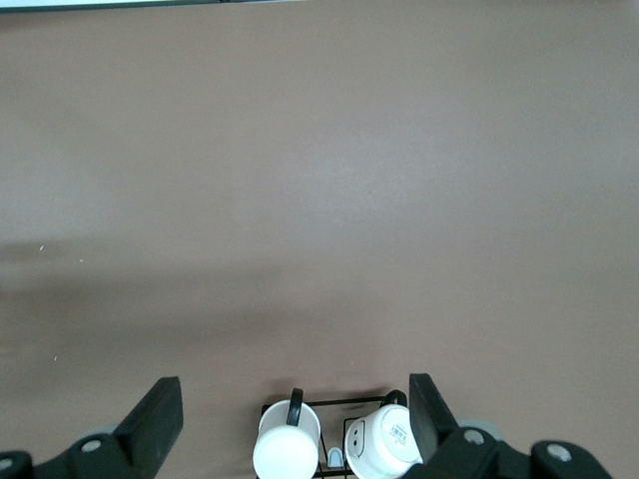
Query: Which way should the end effector shift to line up with the cup at pixel x=285, y=453, left or right?
Result: left
